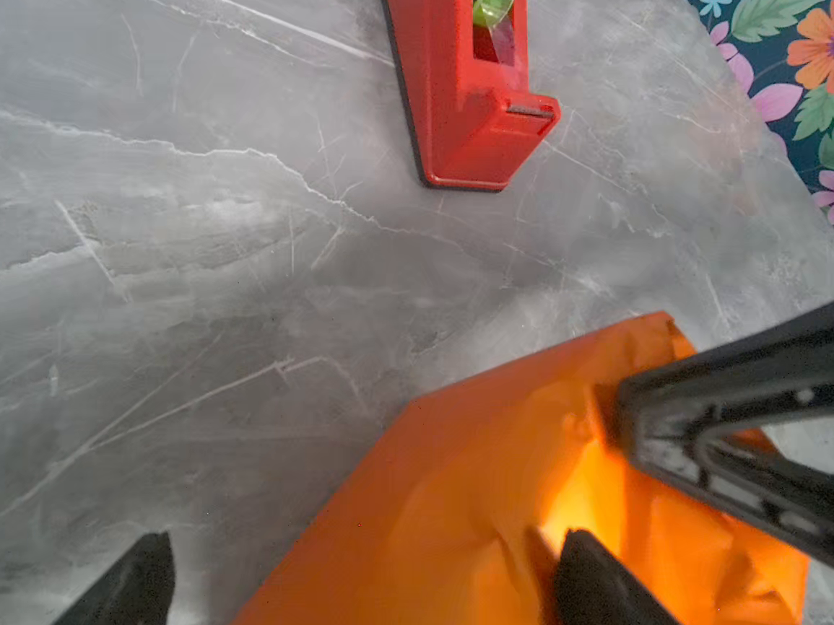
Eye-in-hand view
Please report the distance between the fingertips and the red tape dispenser. [m] A rough figure will do. -> 0.25 m.
